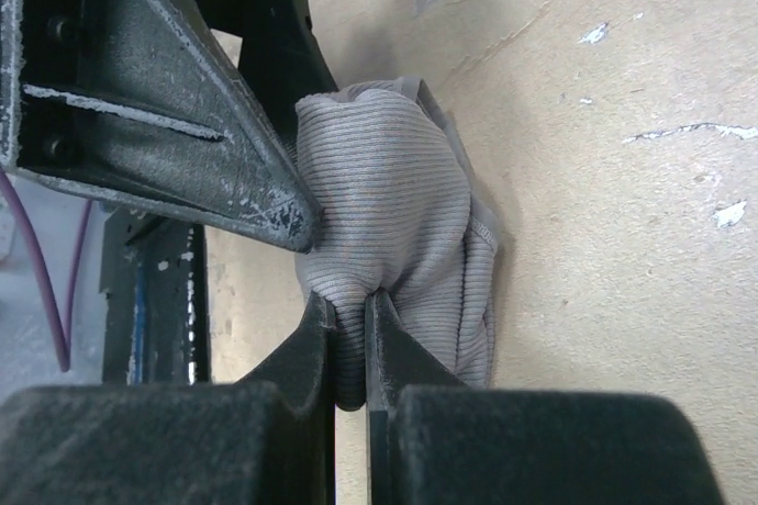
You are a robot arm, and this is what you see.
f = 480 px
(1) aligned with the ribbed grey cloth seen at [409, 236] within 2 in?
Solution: yep
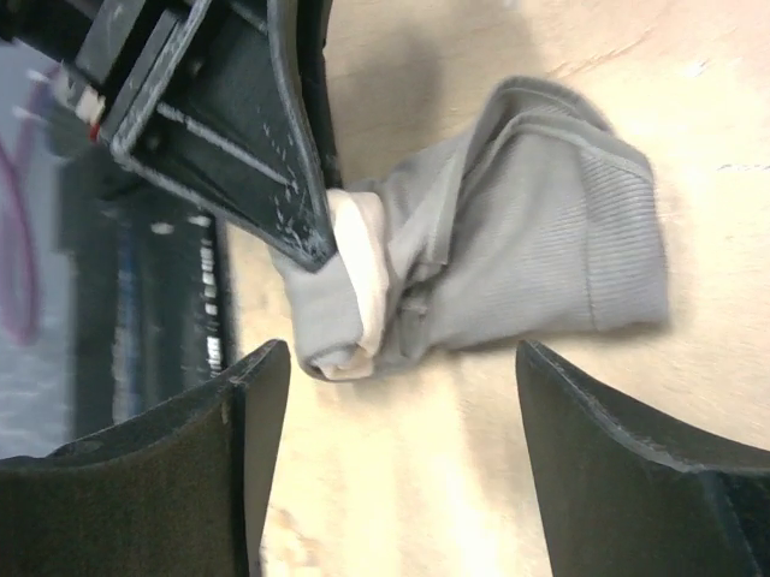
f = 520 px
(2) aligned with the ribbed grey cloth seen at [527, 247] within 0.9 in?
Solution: nope
